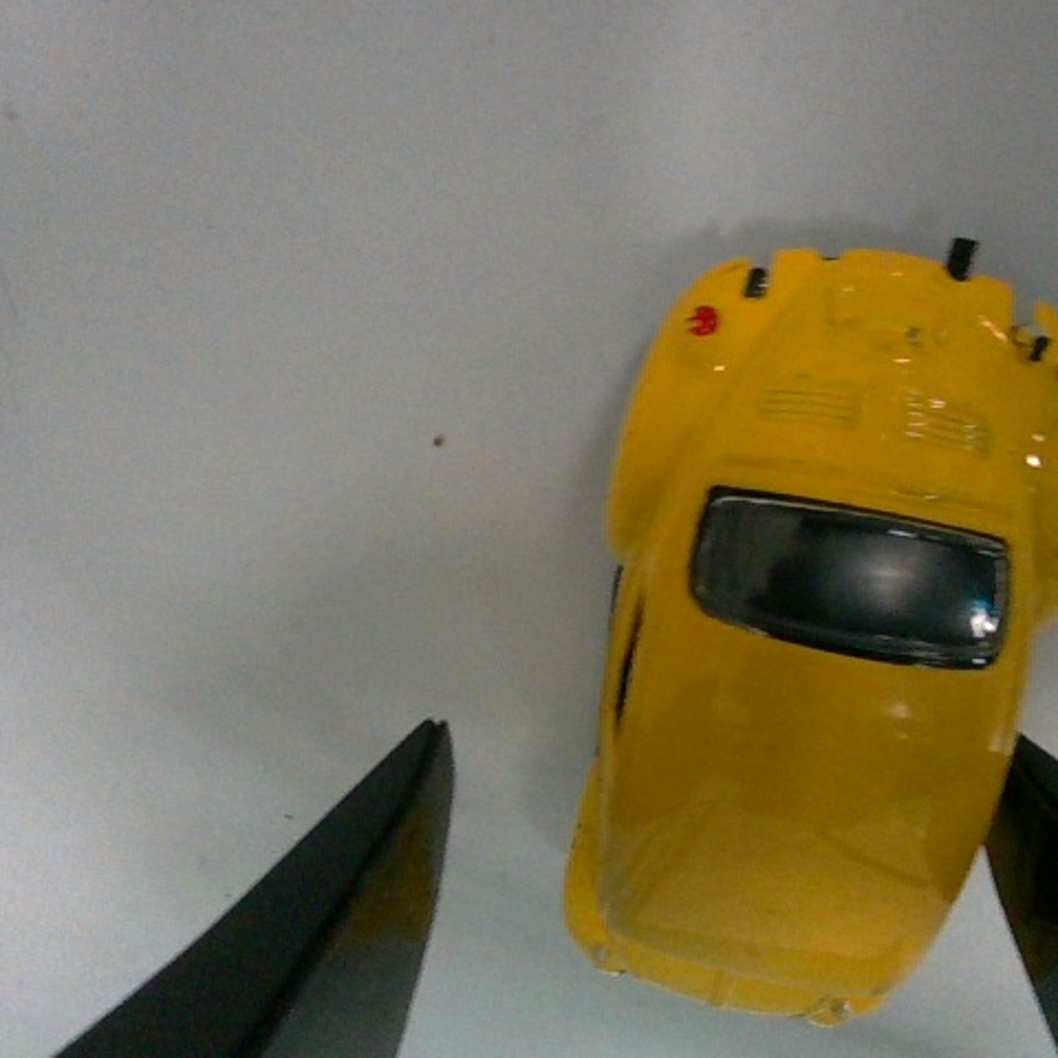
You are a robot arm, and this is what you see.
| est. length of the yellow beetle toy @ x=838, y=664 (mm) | 82 |
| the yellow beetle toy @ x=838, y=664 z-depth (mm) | 73 |
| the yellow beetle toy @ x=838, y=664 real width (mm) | 37 |
